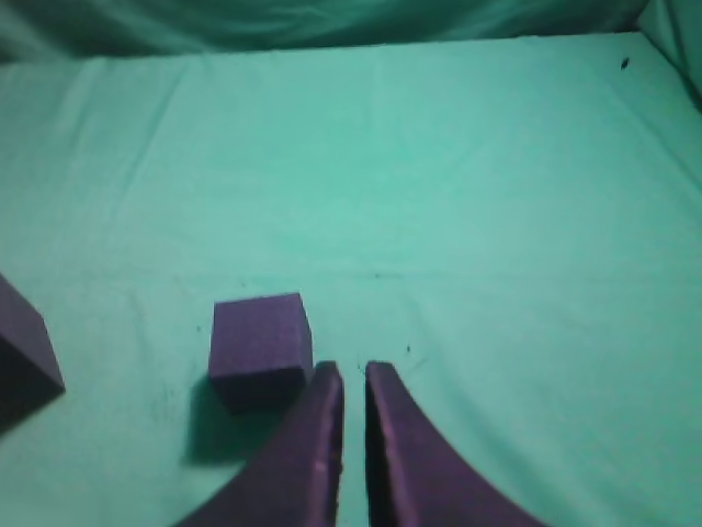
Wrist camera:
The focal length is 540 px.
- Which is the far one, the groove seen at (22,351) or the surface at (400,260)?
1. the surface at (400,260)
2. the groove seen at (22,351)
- 1
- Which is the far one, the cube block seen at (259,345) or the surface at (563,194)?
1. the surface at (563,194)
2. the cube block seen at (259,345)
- 1
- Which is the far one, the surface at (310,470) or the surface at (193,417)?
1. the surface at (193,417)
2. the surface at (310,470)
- 1
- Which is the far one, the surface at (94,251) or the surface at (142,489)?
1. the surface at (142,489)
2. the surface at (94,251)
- 2
